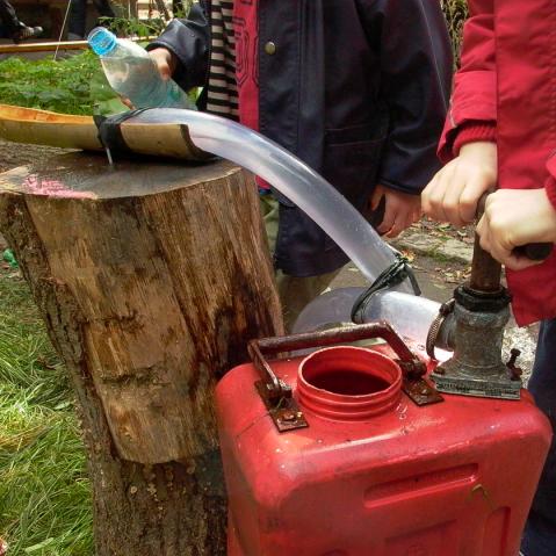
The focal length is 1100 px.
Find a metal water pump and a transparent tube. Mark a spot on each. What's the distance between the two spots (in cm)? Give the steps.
Metal water pump: pixel (479, 330), depth ≈ 109.6 cm
Transparent tube: pixel (287, 183), depth ≈ 133.2 cm
Difference across the image ≈ 26.8 cm
Depth difference = 133.2 - 109.6 = 23.6 cm
Straight-line distance = √(difference across the image² + depth difference²) = √(26.8² + 23.6²) = 35.7 cm
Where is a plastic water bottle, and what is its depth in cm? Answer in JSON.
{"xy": [135, 72], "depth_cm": 158.8}
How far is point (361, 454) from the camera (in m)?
1.02
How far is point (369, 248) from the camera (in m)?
1.38
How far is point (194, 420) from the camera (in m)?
1.26
